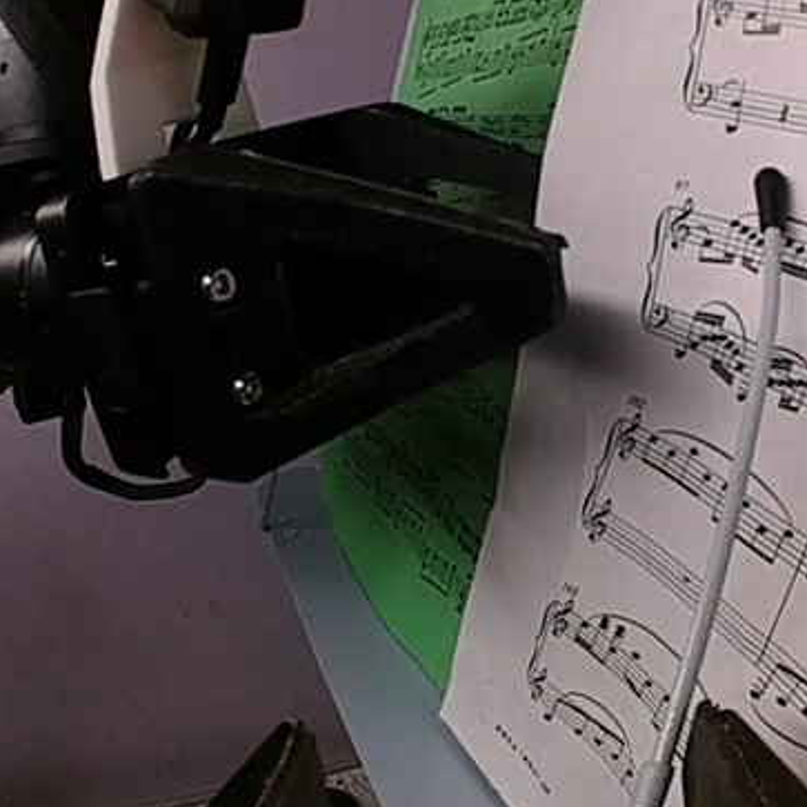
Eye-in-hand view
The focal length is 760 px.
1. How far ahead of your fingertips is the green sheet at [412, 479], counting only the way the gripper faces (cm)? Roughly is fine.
14 cm
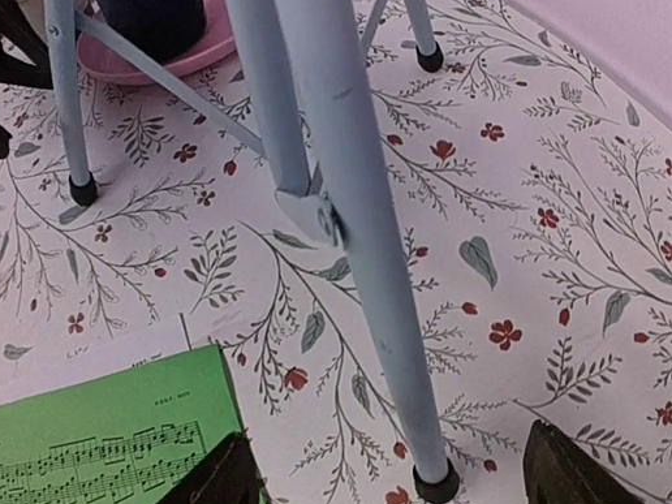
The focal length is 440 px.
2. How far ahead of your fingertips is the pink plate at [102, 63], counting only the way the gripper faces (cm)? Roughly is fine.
29 cm
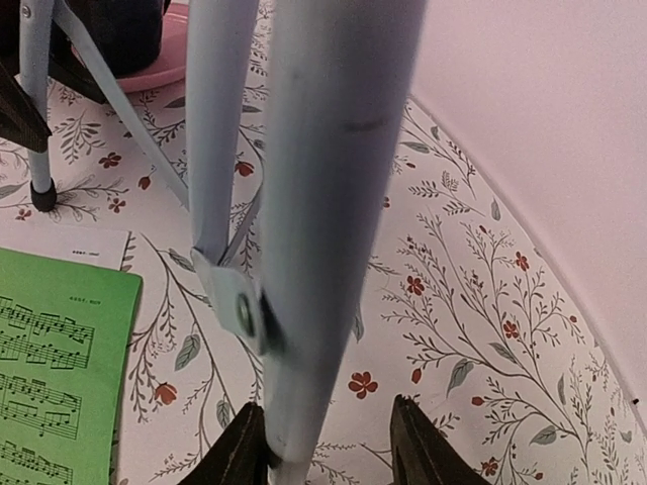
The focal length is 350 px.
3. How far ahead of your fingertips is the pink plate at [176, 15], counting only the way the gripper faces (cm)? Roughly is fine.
36 cm
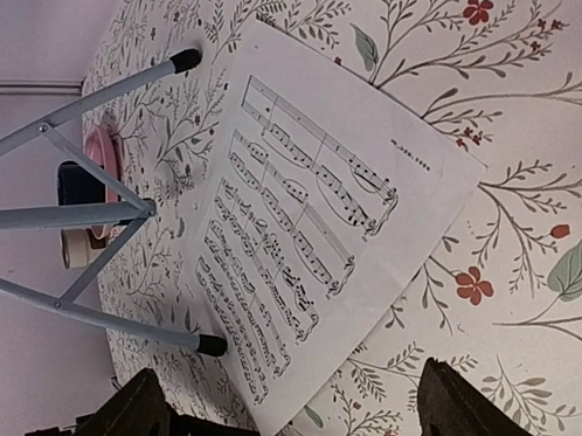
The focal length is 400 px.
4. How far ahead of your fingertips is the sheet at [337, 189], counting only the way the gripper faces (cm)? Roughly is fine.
15 cm
